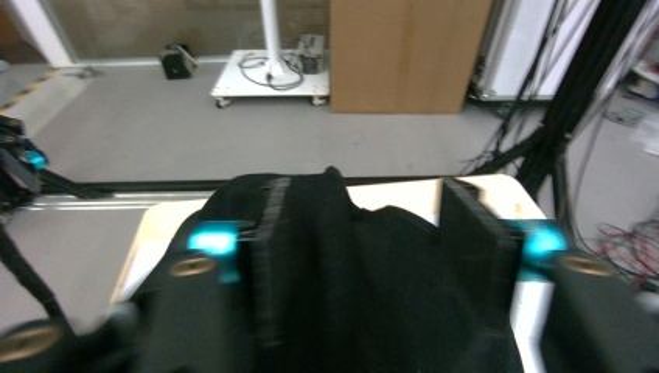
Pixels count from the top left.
- Which is closest to the camera between pixel (210,66) and pixel (275,55)?
a) pixel (275,55) b) pixel (210,66)
- a) pixel (275,55)
- Give me the range from the camera to pixel (233,59).
a) 2.3 metres b) 10.4 metres c) 4.9 metres
- a) 2.3 metres
- More than 1 metre between the camera and pixel (55,100)?
a) No b) Yes
- b) Yes
- What is the distance between pixel (226,174) and pixel (582,48), measured point to point?
a) 0.7 metres b) 1.4 metres
- b) 1.4 metres
- Distance of pixel (216,182) from the lens?
a) 2.1 metres b) 3.2 metres c) 1.4 metres
- c) 1.4 metres
- Find which of pixel (582,48) and pixel (226,174) lies farther from the camera.
a) pixel (226,174) b) pixel (582,48)
- a) pixel (226,174)
